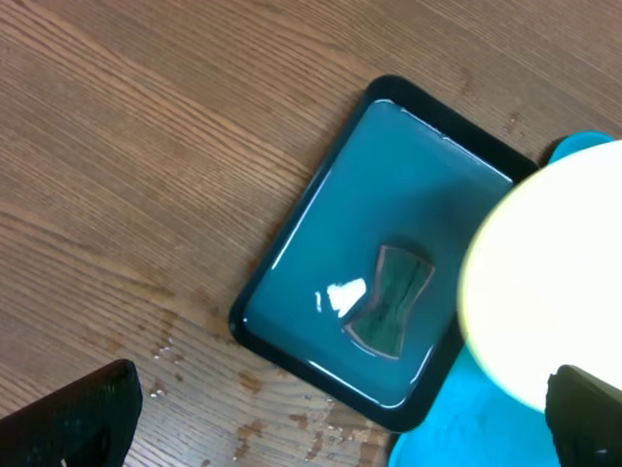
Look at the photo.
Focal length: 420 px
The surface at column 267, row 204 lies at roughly 15.6 in from the camera.
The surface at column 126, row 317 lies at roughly 15.0 in from the camera.
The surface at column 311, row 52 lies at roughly 16.2 in from the camera.
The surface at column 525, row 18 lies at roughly 16.8 in from the camera.
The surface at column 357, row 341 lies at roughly 15.1 in from the camera.
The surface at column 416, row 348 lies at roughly 15.1 in from the camera.
